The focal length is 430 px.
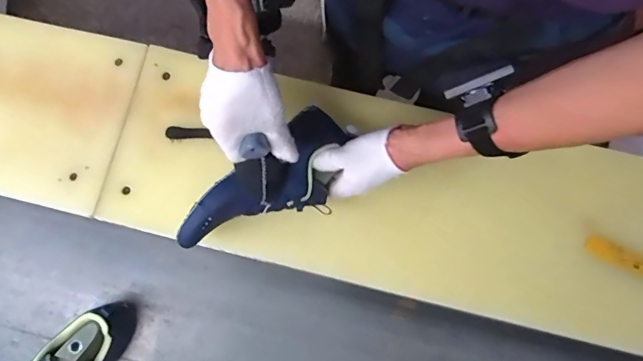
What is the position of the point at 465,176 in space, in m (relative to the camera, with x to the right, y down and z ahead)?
(0.219, -0.009, 0.693)

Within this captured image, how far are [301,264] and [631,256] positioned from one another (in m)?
0.44

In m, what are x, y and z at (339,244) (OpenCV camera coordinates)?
(0.024, 0.095, 0.663)

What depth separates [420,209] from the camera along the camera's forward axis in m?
0.69

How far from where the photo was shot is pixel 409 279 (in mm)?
645

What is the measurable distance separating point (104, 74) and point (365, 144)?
16.00 inches

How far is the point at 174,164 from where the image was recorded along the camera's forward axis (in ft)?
1.98

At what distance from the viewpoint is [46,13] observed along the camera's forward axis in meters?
1.36

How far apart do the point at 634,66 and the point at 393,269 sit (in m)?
0.40

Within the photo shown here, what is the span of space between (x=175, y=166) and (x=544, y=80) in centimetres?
45.8

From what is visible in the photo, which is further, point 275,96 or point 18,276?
point 18,276

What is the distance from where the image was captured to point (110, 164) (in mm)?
590

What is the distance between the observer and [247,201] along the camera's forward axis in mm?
526

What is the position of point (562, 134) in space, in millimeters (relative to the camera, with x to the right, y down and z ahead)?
(193, -38, 371)

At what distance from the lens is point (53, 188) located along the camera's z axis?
574mm

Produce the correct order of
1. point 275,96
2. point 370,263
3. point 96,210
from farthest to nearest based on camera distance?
point 370,263 > point 96,210 > point 275,96

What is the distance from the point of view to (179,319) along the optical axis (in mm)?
627

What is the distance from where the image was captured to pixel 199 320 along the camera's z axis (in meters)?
0.63

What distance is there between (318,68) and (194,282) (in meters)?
0.94

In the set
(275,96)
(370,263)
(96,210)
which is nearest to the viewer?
(275,96)

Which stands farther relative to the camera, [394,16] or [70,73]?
[70,73]

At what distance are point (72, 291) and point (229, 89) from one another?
430 mm
